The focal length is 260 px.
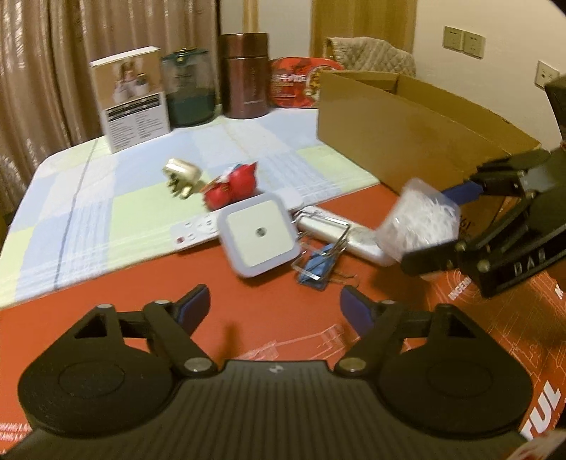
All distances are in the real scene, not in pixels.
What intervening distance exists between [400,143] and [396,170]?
4.1 centimetres

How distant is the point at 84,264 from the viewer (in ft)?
0.767

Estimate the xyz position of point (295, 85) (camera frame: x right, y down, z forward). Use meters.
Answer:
(0.048, -0.335, 0.569)

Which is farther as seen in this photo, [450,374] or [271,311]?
[271,311]

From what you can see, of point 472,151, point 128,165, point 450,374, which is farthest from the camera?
point 128,165

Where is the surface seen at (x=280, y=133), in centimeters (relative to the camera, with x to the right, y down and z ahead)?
(0.9, -17.2, 47.7)

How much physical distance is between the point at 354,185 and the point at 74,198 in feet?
1.393

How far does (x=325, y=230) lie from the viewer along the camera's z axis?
25.9 centimetres

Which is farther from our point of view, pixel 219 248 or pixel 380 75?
pixel 380 75

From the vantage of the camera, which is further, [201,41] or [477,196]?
[201,41]

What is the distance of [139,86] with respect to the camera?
39.3cm

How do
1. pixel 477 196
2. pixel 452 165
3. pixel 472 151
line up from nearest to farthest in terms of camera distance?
pixel 477 196 → pixel 472 151 → pixel 452 165

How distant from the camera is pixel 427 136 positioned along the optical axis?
0.256 m

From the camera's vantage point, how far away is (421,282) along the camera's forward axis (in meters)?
0.226

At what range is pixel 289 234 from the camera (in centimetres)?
23.7

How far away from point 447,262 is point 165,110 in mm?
521

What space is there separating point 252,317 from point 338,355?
0.075 m

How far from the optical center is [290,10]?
61.8cm

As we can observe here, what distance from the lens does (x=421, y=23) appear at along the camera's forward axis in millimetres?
678

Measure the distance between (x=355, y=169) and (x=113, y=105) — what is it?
1.441 ft

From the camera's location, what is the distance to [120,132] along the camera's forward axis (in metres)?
0.419

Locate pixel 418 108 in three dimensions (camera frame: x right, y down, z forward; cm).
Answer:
(16.3, -13.4, 24.9)
